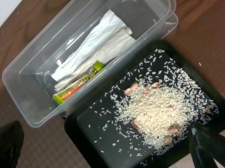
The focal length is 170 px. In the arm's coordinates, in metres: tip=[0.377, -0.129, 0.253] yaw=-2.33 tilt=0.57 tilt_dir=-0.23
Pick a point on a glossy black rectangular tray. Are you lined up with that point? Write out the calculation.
Glossy black rectangular tray: pixel (94, 147)
Going straight down, the gripper lands at: (142, 99)
Gap right in the image ≈ -0.105 m
Gap up in the image ≈ -0.109 m
Image right, in the arm's axes = (cos(yaw), sin(yaw)) = (cos(-2.33), sin(-2.33)) = (-0.688, -0.725)
Image up, in the arm's axes = (-sin(yaw), cos(yaw)) = (0.725, -0.688)
Move = gap right × image right + gap up × image up = -0.105 × (-0.688, -0.725) + (-0.109) × (0.725, -0.688) = (-0.007, 0.151) m
New position = tip + move = (0.377, -0.129) + (-0.007, 0.151) = (0.370, 0.022) m
Distance to move = √((-0.007)² + 0.151²) = 0.151 m
Lined up (within 0.02 m)? 0.151 ≥ 0.02, so no
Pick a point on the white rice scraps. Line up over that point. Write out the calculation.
White rice scraps: pixel (156, 109)
Going straight down, the gripper lands at: (142, 99)
Gap right in the image ≈ 0.026 m
Gap up in the image ≈ -0.018 m
Image right, in the arm's axes = (cos(yaw), sin(yaw)) = (cos(-2.33), sin(-2.33)) = (-0.688, -0.725)
Image up, in the arm's axes = (-sin(yaw), cos(yaw)) = (0.725, -0.688)
Move = gap right × image right + gap up × image up = 0.026 × (-0.688, -0.725) + (-0.018) × (0.725, -0.688) = (-0.031, -0.006) m
New position = tip + move = (0.377, -0.129) + (-0.031, -0.006) = (0.346, -0.135) m
Distance to move = √((-0.031)² + (-0.006)²) = 0.032 m
Lined up before moving (within 0.02 m)? 0.032 ≥ 0.02, so no
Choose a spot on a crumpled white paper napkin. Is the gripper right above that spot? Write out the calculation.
Crumpled white paper napkin: pixel (94, 40)
Going straight down, the gripper lands at: (142, 99)
Gap right in the image ≈ -0.099 m
Gap up in the image ≈ 0.126 m
Image right, in the arm's axes = (cos(yaw), sin(yaw)) = (cos(-2.33), sin(-2.33)) = (-0.688, -0.725)
Image up, in the arm's axes = (-sin(yaw), cos(yaw)) = (0.725, -0.688)
Move = gap right × image right + gap up × image up = -0.099 × (-0.688, -0.725) + 0.126 × (0.725, -0.688) = (0.159, -0.015) m
New position = tip + move = (0.377, -0.129) + (0.159, -0.015) = (0.536, -0.144) m
Distance to move = √(0.159² + (-0.015)²) = 0.160 m
Lined up (within 0.02 m)? 0.160 ≥ 0.02, so no
